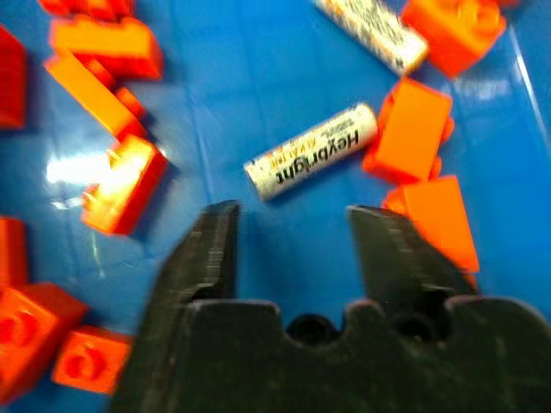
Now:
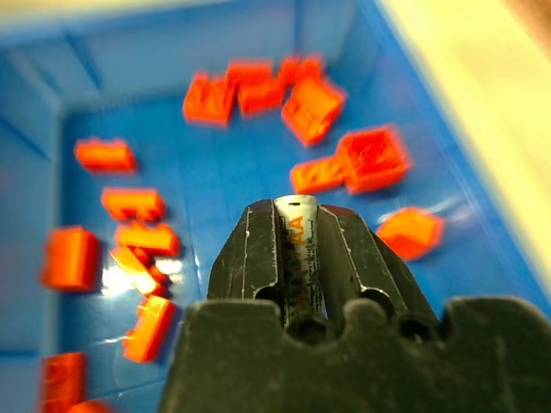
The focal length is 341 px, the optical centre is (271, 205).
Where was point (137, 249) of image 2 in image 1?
[92, 60]
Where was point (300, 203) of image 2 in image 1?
moved
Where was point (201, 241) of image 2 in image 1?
[199, 57]
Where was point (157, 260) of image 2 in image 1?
[130, 82]
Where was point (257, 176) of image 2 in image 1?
out of view
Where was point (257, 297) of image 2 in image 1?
on the gripper
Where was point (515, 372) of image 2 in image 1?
on the gripper
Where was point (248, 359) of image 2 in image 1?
on the gripper
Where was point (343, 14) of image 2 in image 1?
out of view
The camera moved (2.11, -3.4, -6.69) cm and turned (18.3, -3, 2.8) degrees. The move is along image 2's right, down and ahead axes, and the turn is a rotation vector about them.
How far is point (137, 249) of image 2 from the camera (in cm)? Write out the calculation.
Same point in image 1: (92, 60)
Lens distortion: small
With the camera's turn undone = (92, 60) rotated by (-18.3, 3, -2.8) degrees = (122, 186)
Parallax in y = 186 - 249 = -63 px
Pixels from centre = 186 - 205 = -19 px
Depth = (focal length × move down - pixels from centre × move ahead) / parallax = (341 × (-3.4) - (-19) × (-6.69)) / (-63) = (-1159.4 - 127.11) / (-63) = -1286.51 / (-63) = 20.4 cm
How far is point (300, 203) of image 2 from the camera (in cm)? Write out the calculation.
Same point in image 1: it moved, so can't triangulate
Depth ≈ 10.2 cm
